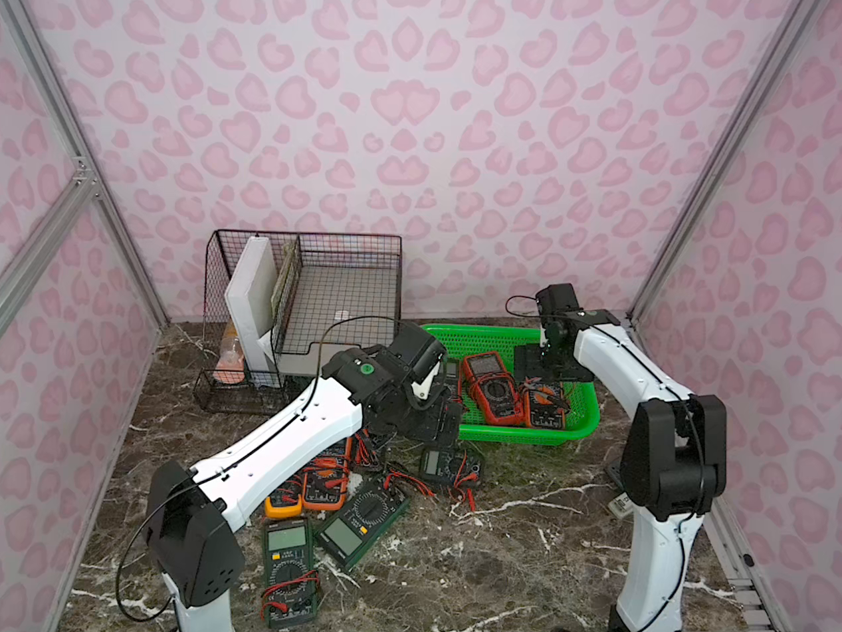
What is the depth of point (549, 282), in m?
1.20
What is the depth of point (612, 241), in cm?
111.2
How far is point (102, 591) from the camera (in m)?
0.84
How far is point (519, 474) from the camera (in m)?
0.96
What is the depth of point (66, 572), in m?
0.90
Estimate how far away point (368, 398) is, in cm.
54.2
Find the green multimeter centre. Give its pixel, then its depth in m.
(368, 512), 0.887 m
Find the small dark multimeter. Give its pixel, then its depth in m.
(457, 467), 0.924 m
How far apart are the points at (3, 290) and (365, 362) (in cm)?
56.6
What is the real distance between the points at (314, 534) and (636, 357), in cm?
58.7
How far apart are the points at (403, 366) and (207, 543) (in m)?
0.29
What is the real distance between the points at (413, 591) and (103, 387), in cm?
74.5
